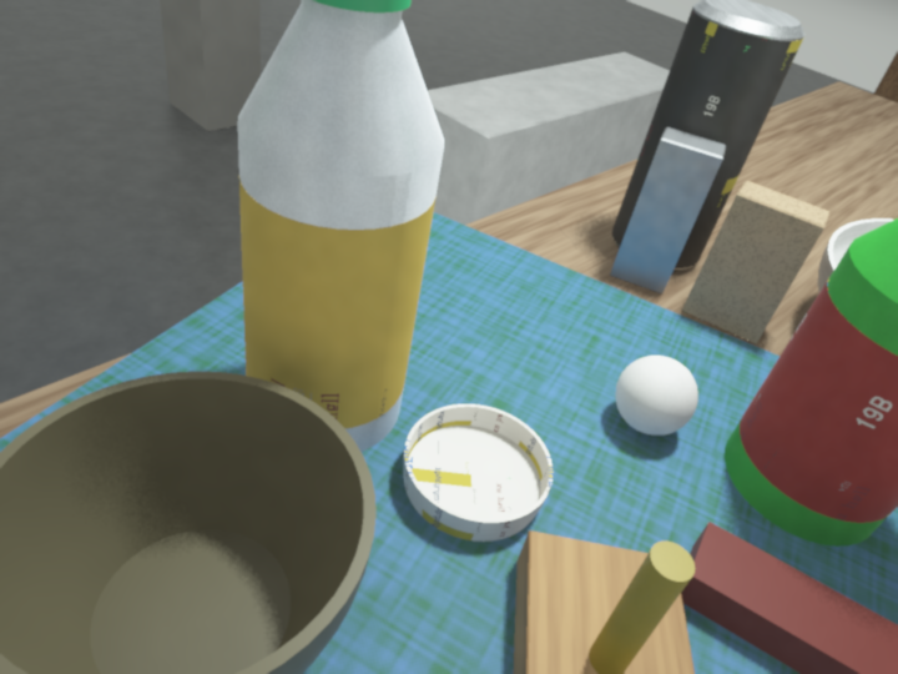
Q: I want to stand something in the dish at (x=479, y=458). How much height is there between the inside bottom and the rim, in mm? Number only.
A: 10
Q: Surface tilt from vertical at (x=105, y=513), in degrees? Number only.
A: 27
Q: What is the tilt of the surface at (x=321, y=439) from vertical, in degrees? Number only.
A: 5
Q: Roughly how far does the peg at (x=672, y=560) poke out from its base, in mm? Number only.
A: 49
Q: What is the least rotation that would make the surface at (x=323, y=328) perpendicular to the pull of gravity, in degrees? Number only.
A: 90
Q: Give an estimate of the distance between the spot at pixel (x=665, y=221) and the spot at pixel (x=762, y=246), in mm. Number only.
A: 48
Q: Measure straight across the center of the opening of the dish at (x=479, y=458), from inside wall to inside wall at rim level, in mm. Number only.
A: 51
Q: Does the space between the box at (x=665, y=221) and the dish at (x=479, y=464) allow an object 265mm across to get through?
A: No.
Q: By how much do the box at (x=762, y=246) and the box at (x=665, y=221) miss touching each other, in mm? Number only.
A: 13
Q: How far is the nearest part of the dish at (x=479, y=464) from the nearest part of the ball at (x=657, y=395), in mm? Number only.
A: 42
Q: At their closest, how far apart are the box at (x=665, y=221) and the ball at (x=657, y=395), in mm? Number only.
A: 89
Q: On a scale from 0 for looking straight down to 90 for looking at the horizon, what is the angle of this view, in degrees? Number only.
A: 51
